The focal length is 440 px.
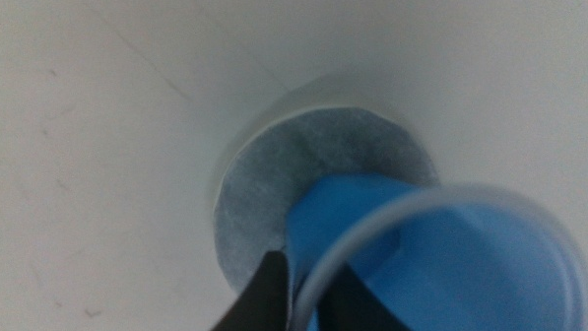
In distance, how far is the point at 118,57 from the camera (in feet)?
0.49

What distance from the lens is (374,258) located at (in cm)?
17.6

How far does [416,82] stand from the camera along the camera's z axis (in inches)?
6.33

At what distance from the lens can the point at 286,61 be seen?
0.15 metres

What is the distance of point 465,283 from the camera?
0.566 ft

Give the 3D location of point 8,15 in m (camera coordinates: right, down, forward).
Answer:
(-0.091, -0.048, 0.143)

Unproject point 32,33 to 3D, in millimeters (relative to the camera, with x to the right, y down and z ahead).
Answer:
(-84, -43, 145)

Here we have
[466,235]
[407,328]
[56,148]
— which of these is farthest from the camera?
[466,235]

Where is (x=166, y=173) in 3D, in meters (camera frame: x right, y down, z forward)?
(-0.044, 0.003, 0.155)

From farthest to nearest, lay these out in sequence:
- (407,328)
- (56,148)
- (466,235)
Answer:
(466,235), (56,148), (407,328)

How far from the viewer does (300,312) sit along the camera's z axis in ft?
0.33

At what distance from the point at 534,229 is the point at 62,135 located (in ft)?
0.59

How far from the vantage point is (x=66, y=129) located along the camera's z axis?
14.8 cm

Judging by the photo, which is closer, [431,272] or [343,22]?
[343,22]

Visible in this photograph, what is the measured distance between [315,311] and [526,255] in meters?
0.12

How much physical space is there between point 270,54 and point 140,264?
0.287 ft

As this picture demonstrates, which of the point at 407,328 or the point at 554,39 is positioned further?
the point at 554,39

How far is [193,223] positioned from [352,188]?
0.06 metres

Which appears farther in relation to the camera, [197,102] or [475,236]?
[475,236]

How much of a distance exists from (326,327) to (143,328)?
10.2 centimetres

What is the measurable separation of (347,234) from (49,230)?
104 mm

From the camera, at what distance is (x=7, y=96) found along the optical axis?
0.14 metres

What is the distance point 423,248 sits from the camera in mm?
173
